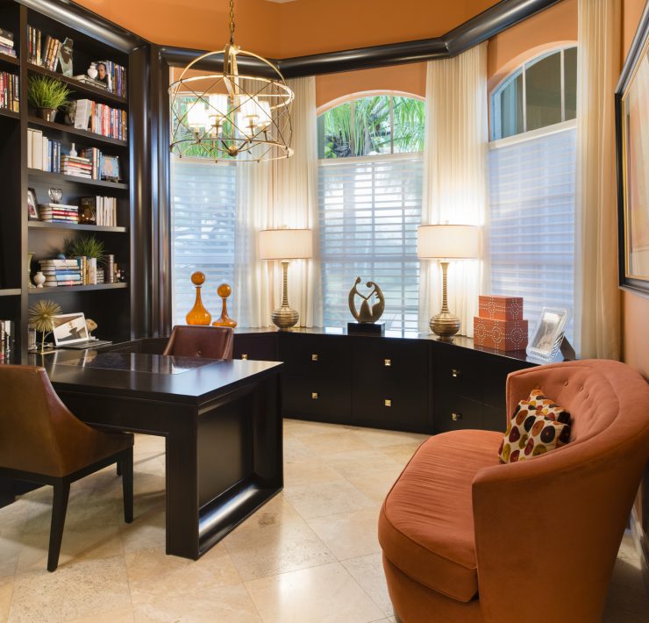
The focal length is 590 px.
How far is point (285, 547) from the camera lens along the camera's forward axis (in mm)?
2732

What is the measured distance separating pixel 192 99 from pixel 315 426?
9.97 feet

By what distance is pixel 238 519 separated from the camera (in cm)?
298

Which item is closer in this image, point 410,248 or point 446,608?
point 446,608

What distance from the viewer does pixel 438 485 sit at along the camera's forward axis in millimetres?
2354

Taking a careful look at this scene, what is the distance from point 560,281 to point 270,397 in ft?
6.89

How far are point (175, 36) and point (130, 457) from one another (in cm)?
355

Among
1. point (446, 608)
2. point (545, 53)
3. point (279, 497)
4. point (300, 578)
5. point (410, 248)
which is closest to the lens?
point (446, 608)

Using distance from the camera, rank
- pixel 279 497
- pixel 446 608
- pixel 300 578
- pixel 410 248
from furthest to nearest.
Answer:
pixel 410 248 → pixel 279 497 → pixel 300 578 → pixel 446 608

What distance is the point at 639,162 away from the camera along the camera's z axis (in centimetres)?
246

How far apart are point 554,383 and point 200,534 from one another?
1.79 m

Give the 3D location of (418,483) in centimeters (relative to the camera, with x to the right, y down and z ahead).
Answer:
(37, 69, 236)

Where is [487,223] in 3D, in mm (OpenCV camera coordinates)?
(1233, -668, 4496)

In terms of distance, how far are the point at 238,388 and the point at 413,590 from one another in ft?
4.54

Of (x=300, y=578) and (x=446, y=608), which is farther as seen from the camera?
(x=300, y=578)

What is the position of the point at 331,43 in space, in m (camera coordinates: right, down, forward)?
(0.06, -2.32, 5.13)

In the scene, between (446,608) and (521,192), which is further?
(521,192)

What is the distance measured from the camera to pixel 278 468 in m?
3.37

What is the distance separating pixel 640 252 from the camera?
247cm

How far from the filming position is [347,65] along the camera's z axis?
5.00m

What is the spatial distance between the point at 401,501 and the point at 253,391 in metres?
1.36

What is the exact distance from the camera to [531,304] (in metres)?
4.21

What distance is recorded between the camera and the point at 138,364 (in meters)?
3.34
